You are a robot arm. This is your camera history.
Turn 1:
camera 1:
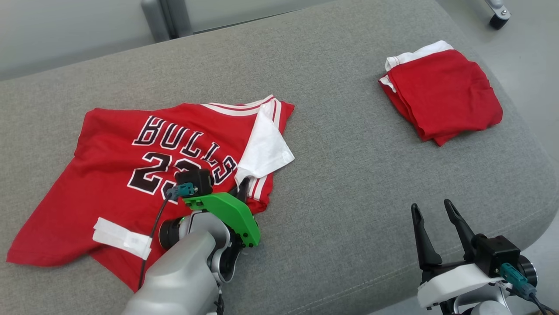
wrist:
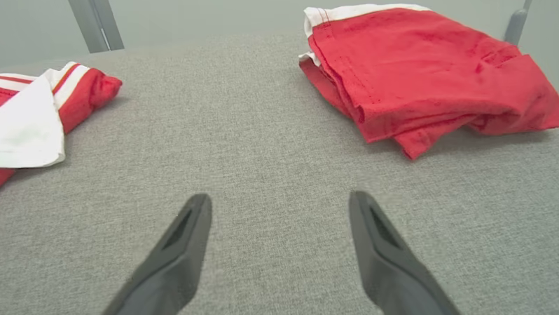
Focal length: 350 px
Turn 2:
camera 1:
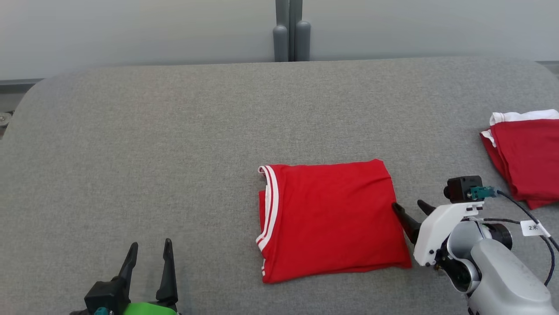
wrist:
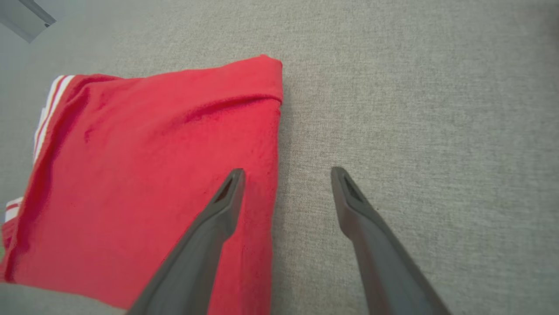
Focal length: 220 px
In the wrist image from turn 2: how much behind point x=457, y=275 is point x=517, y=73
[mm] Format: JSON {"result_mm": 25}
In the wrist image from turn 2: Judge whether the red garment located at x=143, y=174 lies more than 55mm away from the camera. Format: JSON {"result": true}
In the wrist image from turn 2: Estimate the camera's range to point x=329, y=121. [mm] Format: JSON {"result_mm": 145}
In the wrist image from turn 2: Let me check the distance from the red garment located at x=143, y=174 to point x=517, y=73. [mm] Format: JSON {"result_mm": 245}
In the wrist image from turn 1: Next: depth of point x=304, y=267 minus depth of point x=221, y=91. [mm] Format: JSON {"result_mm": -135}
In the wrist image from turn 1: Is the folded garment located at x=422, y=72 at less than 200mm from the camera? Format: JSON {"result": false}
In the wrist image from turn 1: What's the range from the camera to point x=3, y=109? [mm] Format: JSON {"result_mm": 250}
